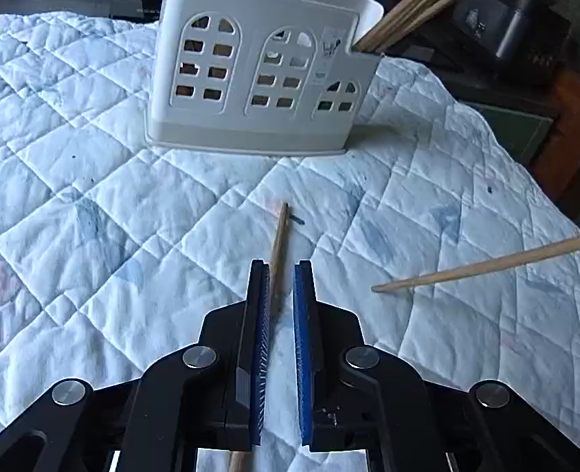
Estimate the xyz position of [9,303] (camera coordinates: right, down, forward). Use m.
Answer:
(-0.156, 0.045, 0.200)

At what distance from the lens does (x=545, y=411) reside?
0.246 metres

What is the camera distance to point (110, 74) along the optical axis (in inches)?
15.35

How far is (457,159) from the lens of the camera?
0.467 metres

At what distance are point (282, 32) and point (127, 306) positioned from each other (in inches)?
8.63

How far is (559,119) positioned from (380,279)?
1.024 metres

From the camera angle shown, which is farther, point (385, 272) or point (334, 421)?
point (385, 272)

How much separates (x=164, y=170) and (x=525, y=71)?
971 millimetres

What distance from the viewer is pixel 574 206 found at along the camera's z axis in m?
1.116

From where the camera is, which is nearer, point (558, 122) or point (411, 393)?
point (411, 393)

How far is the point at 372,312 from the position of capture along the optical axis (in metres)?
0.275

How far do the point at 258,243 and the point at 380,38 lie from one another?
18.9cm

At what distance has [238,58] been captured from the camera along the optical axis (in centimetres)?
29.2

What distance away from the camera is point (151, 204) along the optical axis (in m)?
0.286

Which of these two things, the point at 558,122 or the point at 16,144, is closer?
the point at 16,144

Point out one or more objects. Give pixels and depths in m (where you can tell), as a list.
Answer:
- chopstick (274, 254)
- quilt (3, 203): 0.242 m
- white holder (261, 65): 0.301 m

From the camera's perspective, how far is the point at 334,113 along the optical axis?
1.194 feet

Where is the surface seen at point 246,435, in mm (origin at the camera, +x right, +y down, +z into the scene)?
(-8, 38, 73)
